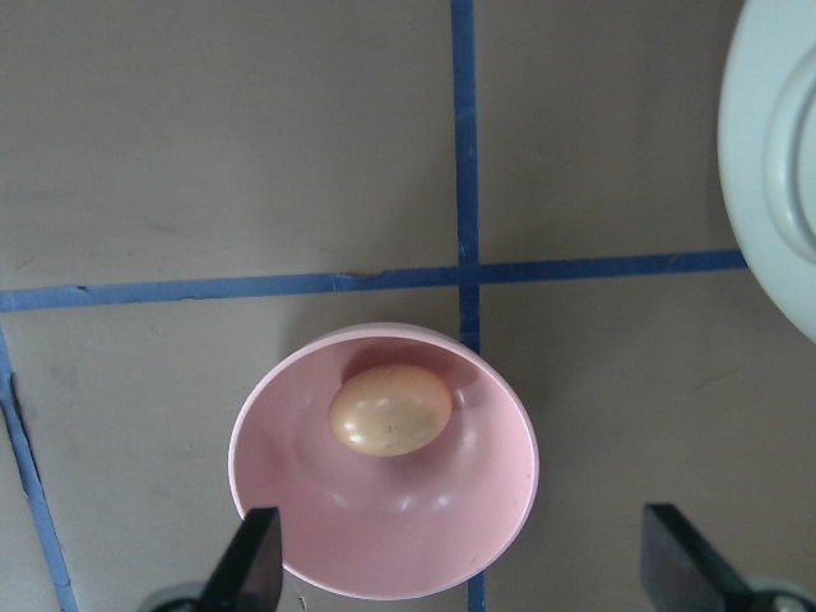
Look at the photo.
Tell me the distance from the viewpoint to the egg. Use millimetres.
269
need width of the egg
Use millimetres.
57
What's the depth of the pink bowl in this frame (millimetres)?
297
